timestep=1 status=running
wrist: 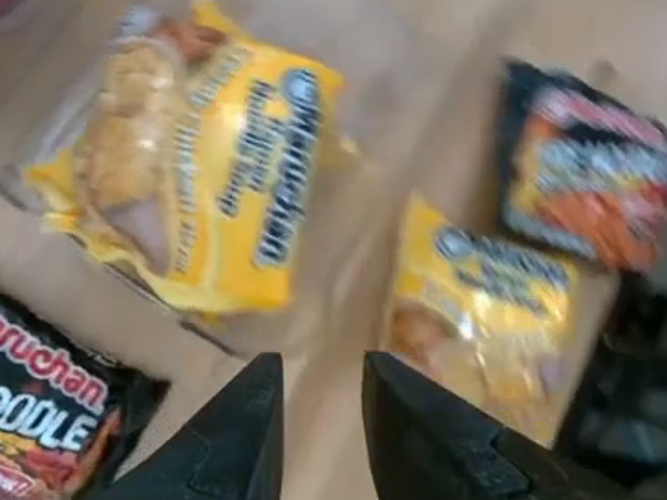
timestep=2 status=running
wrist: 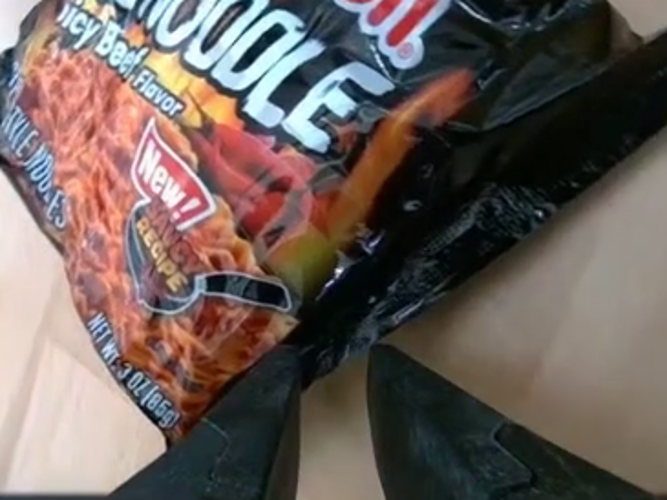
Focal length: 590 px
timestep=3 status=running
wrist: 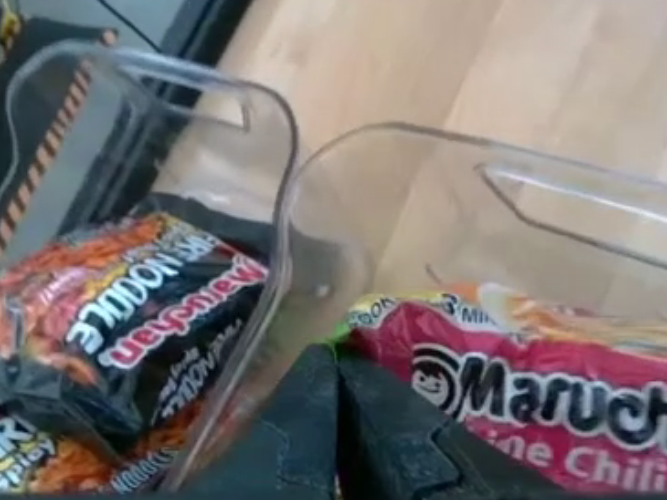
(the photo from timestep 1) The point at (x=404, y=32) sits 39 centimetres from the camera.
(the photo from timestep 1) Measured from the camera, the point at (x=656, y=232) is 41 centimetres away.
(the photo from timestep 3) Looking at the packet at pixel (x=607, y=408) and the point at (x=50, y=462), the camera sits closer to the packet at pixel (x=607, y=408).
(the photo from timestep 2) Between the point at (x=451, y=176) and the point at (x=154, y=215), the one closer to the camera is the point at (x=451, y=176).
